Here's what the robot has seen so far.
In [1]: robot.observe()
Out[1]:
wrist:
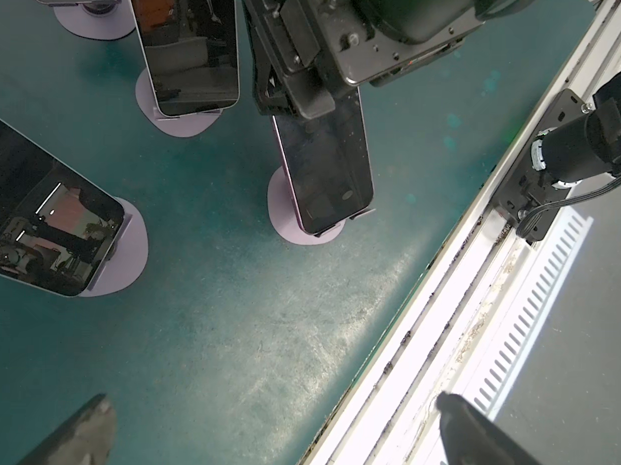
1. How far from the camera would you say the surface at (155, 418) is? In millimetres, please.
271mm.
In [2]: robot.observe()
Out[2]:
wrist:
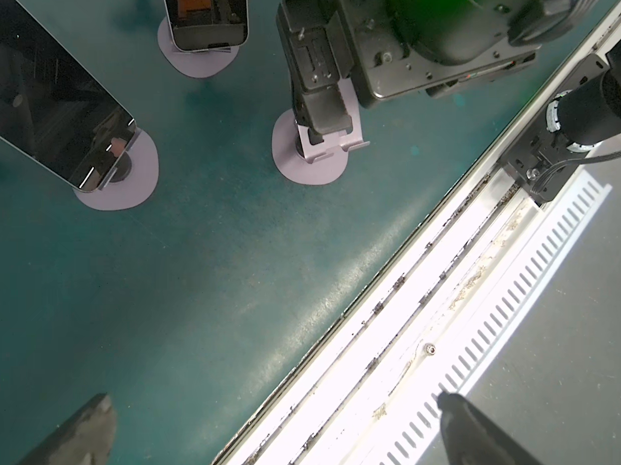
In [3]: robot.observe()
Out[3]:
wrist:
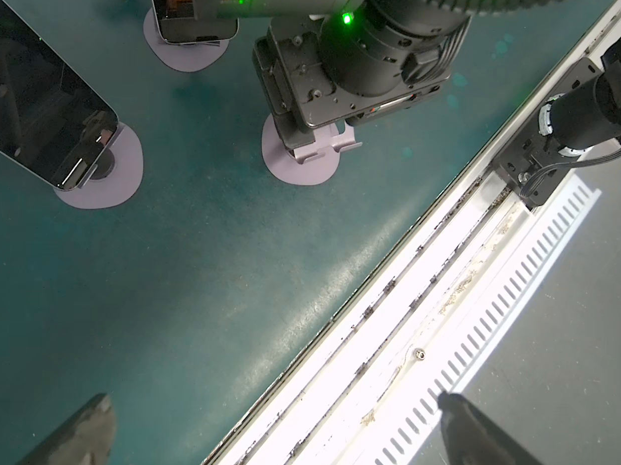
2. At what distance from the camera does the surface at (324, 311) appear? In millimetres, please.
327mm.
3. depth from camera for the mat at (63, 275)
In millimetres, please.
272mm.
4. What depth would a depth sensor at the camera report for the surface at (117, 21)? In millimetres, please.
318mm.
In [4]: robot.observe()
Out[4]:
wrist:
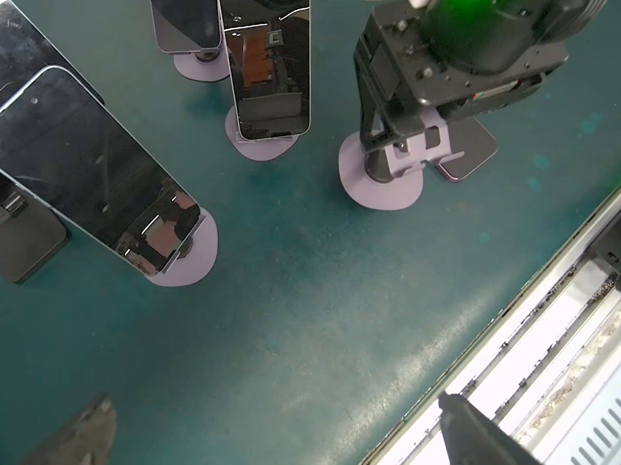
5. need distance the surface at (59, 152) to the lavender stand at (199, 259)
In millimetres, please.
160mm.
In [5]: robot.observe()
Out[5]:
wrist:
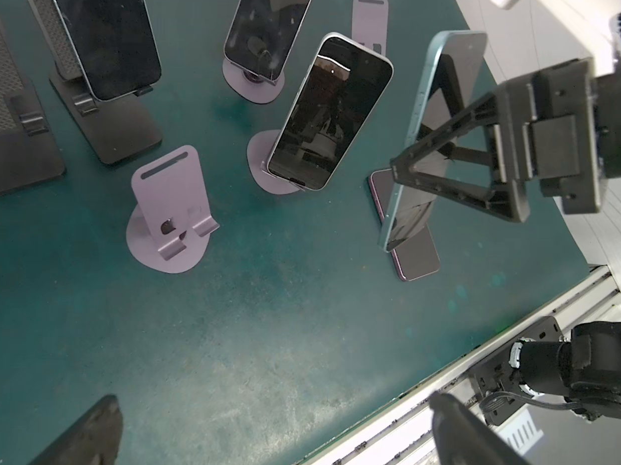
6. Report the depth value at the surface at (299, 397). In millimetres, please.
364mm.
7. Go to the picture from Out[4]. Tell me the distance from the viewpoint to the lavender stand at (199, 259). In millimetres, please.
331mm.
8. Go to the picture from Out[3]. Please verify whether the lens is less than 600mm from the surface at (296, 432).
Yep.
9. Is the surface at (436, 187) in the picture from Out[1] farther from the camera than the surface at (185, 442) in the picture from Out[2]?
Yep.
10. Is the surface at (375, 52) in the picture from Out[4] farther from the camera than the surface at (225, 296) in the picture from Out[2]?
Nope.
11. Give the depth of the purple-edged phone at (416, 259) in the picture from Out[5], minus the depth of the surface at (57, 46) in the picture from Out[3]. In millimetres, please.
178mm.
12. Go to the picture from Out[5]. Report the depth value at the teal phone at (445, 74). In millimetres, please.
214mm.
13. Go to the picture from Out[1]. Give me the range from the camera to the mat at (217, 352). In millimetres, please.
294mm.
